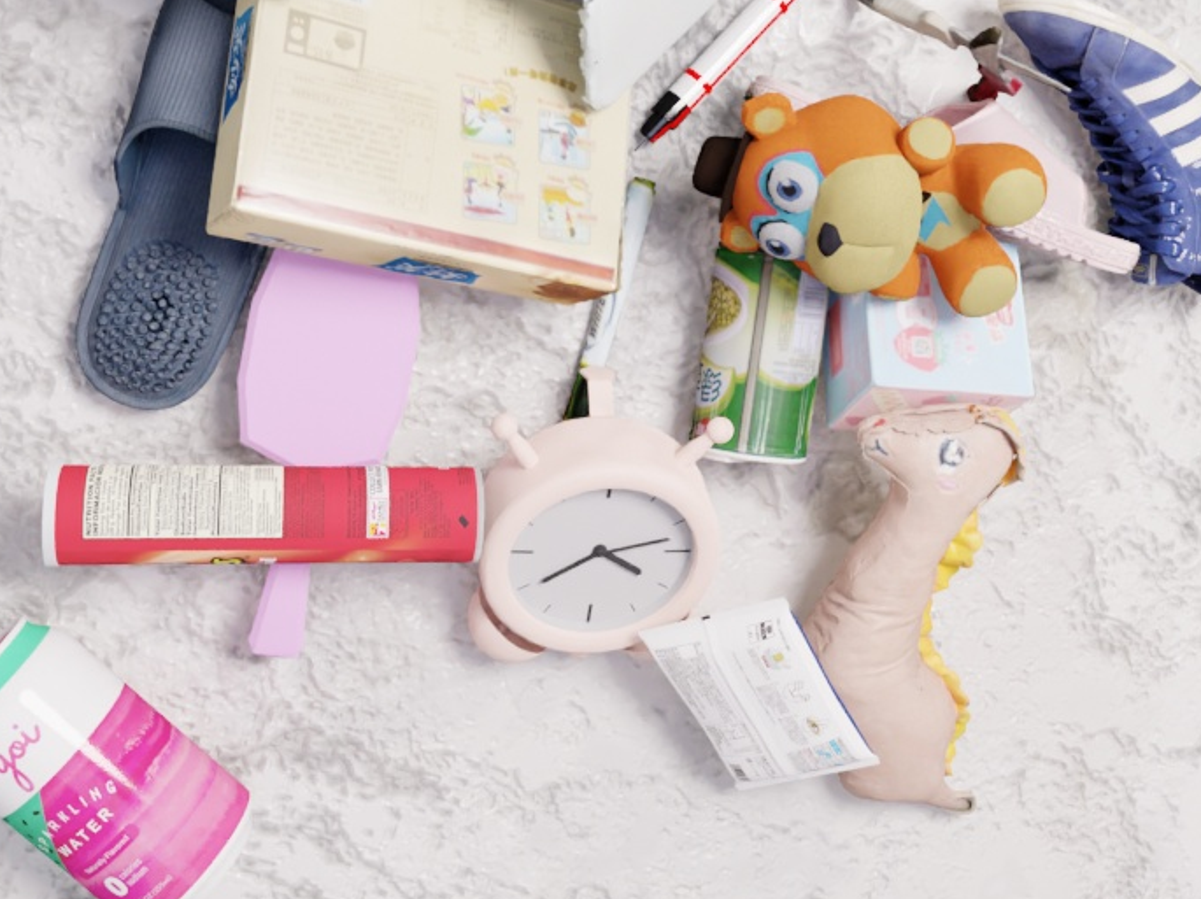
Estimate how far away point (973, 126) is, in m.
0.876
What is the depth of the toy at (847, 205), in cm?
83.0
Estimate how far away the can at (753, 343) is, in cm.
90.7
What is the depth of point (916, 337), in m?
0.864
